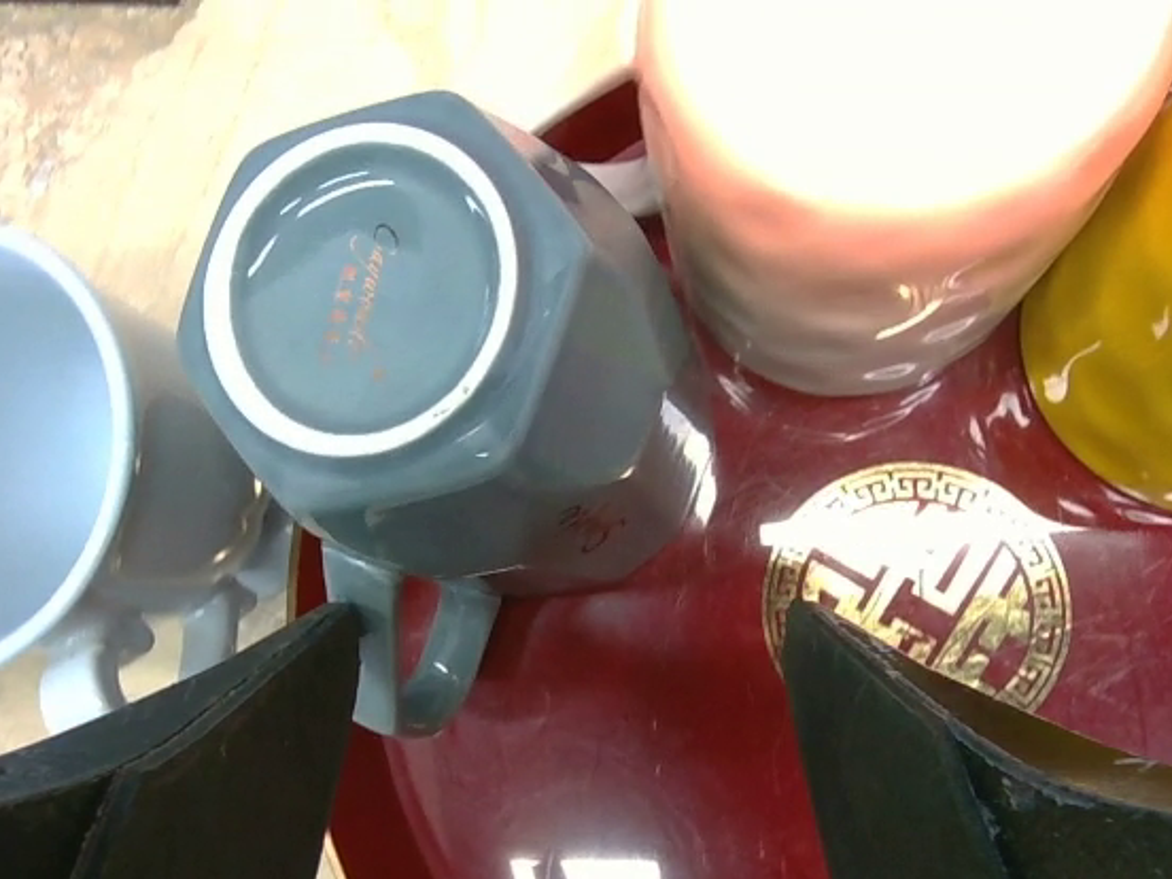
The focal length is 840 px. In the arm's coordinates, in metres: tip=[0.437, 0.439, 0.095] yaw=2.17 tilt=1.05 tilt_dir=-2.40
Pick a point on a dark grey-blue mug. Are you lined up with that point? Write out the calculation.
Dark grey-blue mug: at (412, 340)
Where the gripper would land if lowered straight down: (637, 632)
Error right in the picture: about -0.009 m
Error up in the picture: about 0.035 m
Picture right, in the arm's axes = (cos(yaw), sin(yaw)) = (cos(2.17), sin(2.17)) = (-0.564, 0.826)
Picture up, in the arm's axes = (-sin(yaw), cos(yaw)) = (-0.826, -0.564)
Move = error right * picture right + error up * picture up = -0.009 * (-0.564, 0.826) + 0.035 * (-0.826, -0.564) = (-0.024, -0.027) m
Target = tip + move = (0.437, 0.439) + (-0.024, -0.027) = (0.413, 0.412) m
Length of the move = sqrt((-0.024)^2 + (-0.027)^2) = 0.036 m
Lined up (within 0.02 m)? 0.036 >= 0.02, so no
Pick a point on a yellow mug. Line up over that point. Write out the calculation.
Yellow mug: at (1156, 362)
Where the gripper would land if lowered straight down: (637, 632)
Error right in the picture: about 0.104 m
Error up in the picture: about 0.045 m
Picture right, in the arm's axes = (cos(yaw), sin(yaw)) = (cos(2.17), sin(2.17)) = (-0.564, 0.826)
Picture up, in the arm's axes = (-sin(yaw), cos(yaw)) = (-0.826, -0.564)
Move = error right * picture right + error up * picture up = 0.104 * (-0.564, 0.826) + 0.045 * (-0.826, -0.564) = (-0.096, 0.061) m
Target = tip + move = (0.437, 0.439) + (-0.096, 0.061) = (0.341, 0.500) m
Length of the move = sqrt((-0.096)^2 + 0.061^2) = 0.114 m
Lined up to begin with (within 0.02 m)? 0.114 >= 0.02, so no
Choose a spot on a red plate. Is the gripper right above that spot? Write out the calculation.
Red plate: at (731, 850)
Where the gripper would land if lowered straight down: (637, 632)
Error right in the picture: about 0.022 m
Error up in the picture: about -0.053 m
Picture right, in the arm's axes = (cos(yaw), sin(yaw)) = (cos(2.17), sin(2.17)) = (-0.564, 0.826)
Picture up, in the arm's axes = (-sin(yaw), cos(yaw)) = (-0.826, -0.564)
Move = error right * picture right + error up * picture up = 0.022 * (-0.564, 0.826) + (-0.053) * (-0.826, -0.564) = (0.031, 0.048) m
Target = tip + move = (0.437, 0.439) + (0.031, 0.048) = (0.468, 0.487) m
Length of the move = sqrt(0.031^2 + 0.048^2) = 0.057 m
Lined up (within 0.02 m)? 0.057 >= 0.02, so no
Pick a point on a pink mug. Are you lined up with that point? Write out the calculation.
Pink mug: at (901, 170)
Where the gripper would land if lowered straight down: (637, 632)
Error right in the picture: about 0.057 m
Error up in the picture: about 0.064 m
Picture right, in the arm's axes = (cos(yaw), sin(yaw)) = (cos(2.17), sin(2.17)) = (-0.564, 0.826)
Picture up, in the arm's axes = (-sin(yaw), cos(yaw)) = (-0.826, -0.564)
Move = error right * picture right + error up * picture up = 0.057 * (-0.564, 0.826) + 0.064 * (-0.826, -0.564) = (-0.085, 0.011) m
Target = tip + move = (0.437, 0.439) + (-0.085, 0.011) = (0.352, 0.450) m
Length of the move = sqrt((-0.085)^2 + 0.011^2) = 0.086 m
Lined up (within 0.02 m)? 0.086 >= 0.02, so no
